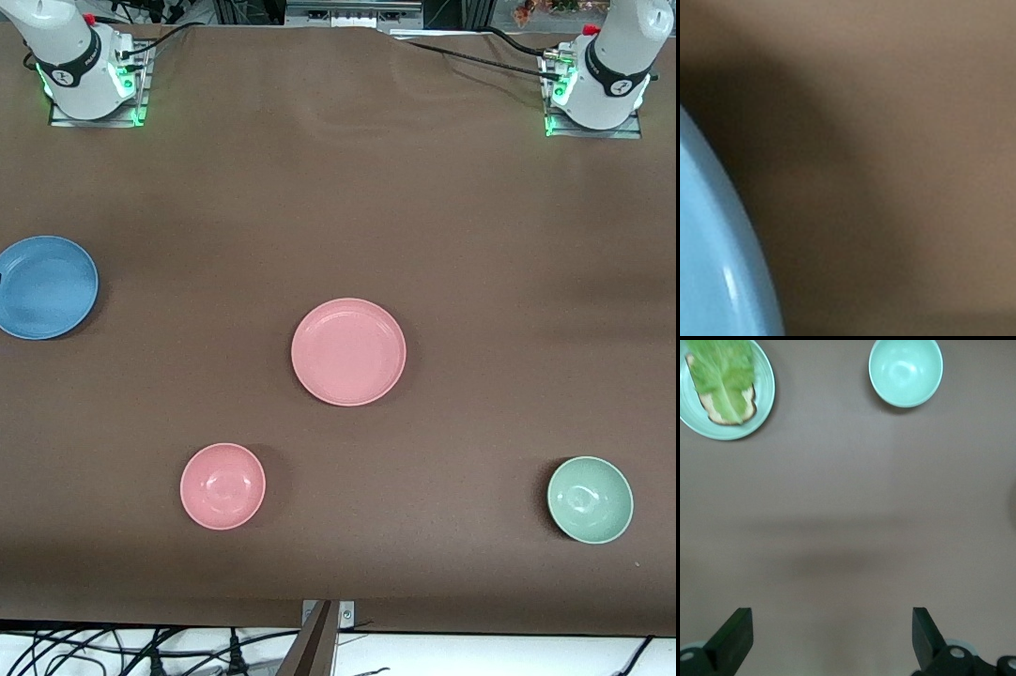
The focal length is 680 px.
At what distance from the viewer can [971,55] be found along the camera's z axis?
0.151 meters

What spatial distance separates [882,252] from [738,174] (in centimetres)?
4.2

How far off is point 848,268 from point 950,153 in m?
0.042

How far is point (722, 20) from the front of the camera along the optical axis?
164mm

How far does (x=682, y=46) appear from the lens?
17.0cm

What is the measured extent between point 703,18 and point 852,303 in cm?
8.3

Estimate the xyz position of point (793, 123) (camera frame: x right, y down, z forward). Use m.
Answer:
(-0.014, -0.011, 0.168)

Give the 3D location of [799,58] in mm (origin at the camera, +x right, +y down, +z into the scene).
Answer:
(-12, -26, 162)

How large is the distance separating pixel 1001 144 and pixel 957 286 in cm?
3.9

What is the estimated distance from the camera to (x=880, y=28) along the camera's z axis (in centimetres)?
15.4

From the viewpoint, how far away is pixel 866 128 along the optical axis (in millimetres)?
163

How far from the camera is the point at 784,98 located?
0.547 ft

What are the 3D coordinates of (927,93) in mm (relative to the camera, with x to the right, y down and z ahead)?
(18, -17, 157)

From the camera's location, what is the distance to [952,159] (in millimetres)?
160

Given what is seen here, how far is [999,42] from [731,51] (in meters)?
0.064

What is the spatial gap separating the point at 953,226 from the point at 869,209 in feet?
0.069

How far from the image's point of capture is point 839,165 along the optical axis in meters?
0.168

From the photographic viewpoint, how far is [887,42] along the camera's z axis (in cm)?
15.5
